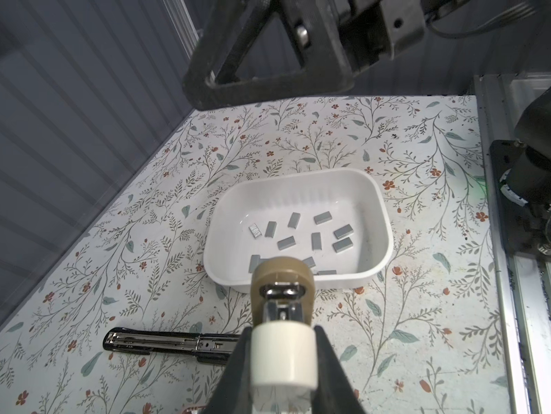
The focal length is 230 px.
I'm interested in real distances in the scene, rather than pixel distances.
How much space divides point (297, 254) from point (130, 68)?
1.928 feet

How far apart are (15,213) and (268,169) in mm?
474

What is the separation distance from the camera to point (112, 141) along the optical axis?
567mm

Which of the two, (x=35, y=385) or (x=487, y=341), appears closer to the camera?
(x=487, y=341)

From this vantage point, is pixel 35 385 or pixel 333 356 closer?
pixel 333 356

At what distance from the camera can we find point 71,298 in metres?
0.416

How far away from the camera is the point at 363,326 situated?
282mm

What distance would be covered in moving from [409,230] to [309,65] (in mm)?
313

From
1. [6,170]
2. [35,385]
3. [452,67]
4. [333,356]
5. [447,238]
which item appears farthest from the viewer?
[452,67]

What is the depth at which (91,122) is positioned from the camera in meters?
0.523

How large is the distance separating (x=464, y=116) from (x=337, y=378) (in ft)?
1.806

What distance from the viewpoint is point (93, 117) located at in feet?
1.717

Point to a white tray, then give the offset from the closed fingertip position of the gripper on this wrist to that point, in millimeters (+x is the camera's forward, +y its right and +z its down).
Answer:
[294,179], offset (273, 29, -92)

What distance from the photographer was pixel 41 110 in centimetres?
44.9

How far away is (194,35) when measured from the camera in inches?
26.96

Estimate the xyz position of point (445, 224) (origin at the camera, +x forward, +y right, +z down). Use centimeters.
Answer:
(32.9, 24.7, 2.3)

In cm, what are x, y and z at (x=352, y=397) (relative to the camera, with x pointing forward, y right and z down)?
(6.1, 2.1, 4.7)

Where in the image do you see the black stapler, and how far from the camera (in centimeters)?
[165, 344], 30.3 centimeters

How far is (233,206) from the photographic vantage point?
39.2 centimetres
